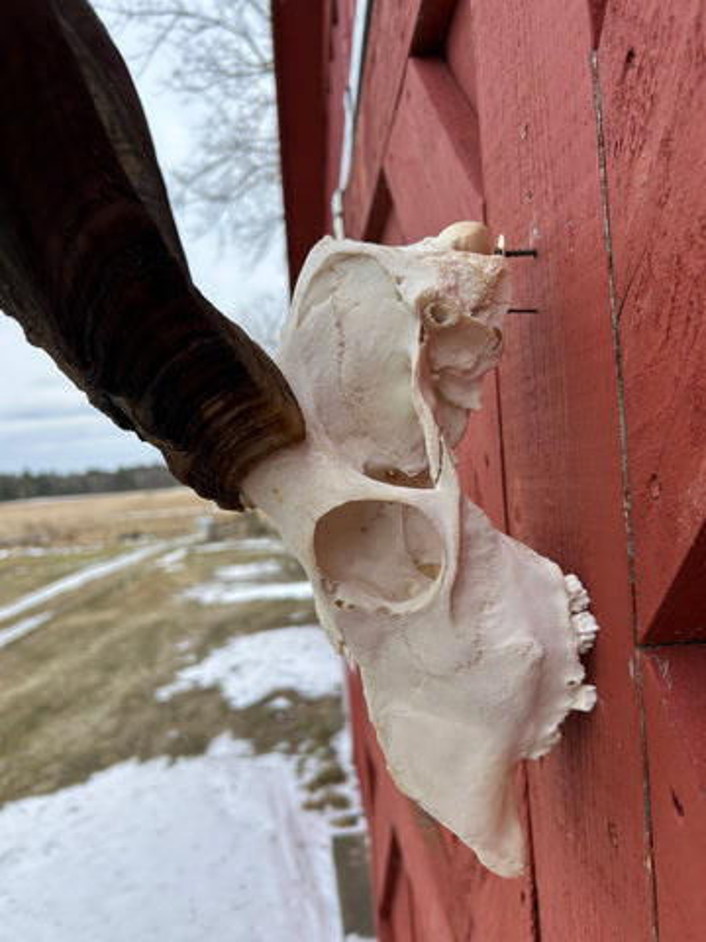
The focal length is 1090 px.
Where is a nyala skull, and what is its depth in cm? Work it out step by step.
Position in the image: (420, 530)
Edges: (355, 242), (497, 872)
Size in the image = √((497 − 355)² + (872 − 242)²) = 646 px
Real size ≈ 22.0 cm
Distance from the camera = focal length × real size / size in the image = 1090 × 22.0 / 646 = 37.1 cm
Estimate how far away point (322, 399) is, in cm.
37.7
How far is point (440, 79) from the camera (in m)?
0.50
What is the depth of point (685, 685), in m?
0.32
